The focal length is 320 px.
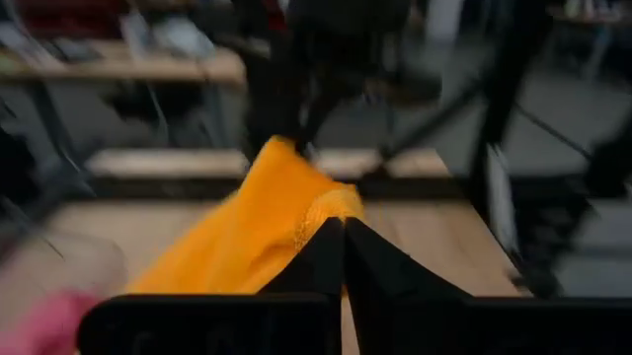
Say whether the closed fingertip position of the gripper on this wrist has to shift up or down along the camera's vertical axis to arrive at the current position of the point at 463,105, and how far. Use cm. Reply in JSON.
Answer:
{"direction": "up", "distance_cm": 13.4}

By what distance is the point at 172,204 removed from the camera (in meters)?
0.568

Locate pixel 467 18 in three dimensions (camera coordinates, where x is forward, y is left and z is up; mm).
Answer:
(3873, -1826, 1986)

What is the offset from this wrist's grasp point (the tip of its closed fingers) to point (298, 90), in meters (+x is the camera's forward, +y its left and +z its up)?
(0.133, 0.025, 0.088)

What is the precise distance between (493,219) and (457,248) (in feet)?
0.265

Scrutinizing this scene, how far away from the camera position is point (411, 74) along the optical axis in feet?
0.756

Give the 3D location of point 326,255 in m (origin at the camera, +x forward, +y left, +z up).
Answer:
(0.076, -0.002, -0.018)

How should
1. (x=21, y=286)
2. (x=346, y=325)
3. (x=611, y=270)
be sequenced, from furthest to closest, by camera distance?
(x=611, y=270) → (x=21, y=286) → (x=346, y=325)

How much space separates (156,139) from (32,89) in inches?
29.71

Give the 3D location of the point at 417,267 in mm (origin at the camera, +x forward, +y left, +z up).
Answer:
(70, -22, -19)

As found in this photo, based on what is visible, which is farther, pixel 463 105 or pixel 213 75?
pixel 213 75

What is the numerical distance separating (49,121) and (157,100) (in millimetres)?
781

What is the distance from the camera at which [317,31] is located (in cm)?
21.8

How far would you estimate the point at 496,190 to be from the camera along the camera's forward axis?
50.2 cm

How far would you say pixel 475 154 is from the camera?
0.527 m

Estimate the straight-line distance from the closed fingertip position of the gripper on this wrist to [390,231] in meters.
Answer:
0.420

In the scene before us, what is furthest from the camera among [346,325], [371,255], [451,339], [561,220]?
[561,220]

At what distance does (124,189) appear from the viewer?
585 millimetres

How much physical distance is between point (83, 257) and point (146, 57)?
1.794 meters

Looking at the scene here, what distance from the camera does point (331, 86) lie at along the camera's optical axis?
0.235 meters

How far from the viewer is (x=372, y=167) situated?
64.4 centimetres

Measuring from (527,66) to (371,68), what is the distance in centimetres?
33.5

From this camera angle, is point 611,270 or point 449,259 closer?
point 449,259

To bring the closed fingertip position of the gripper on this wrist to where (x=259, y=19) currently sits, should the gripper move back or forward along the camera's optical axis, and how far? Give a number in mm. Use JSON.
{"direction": "forward", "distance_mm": 121}

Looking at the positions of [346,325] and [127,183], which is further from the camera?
[127,183]

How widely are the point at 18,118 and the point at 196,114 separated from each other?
1148mm

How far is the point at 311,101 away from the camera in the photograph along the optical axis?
245 mm
